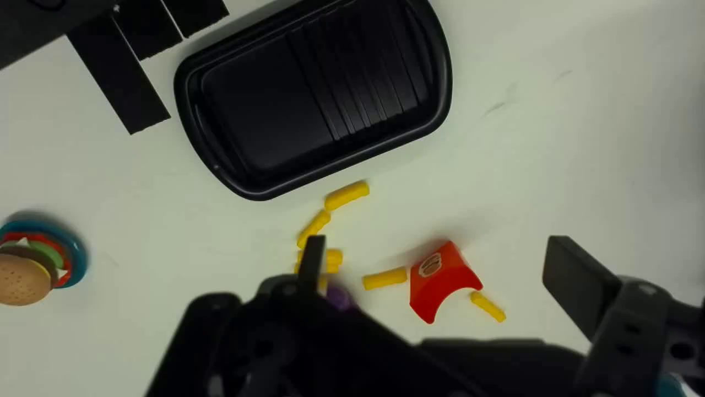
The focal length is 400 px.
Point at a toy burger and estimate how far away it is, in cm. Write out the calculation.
Pixel: (42, 254)
Endpoints: (43, 221), (43, 298)
Size in the image = 298 − 221 = 77 px
Real size ≈ 8.5 cm
Depth = focal length × real size ÷ size in the image = 400 × 8.5 ÷ 77 = 44.2 cm
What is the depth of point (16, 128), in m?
0.414
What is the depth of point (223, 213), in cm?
46.0
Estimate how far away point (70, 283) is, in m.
0.475
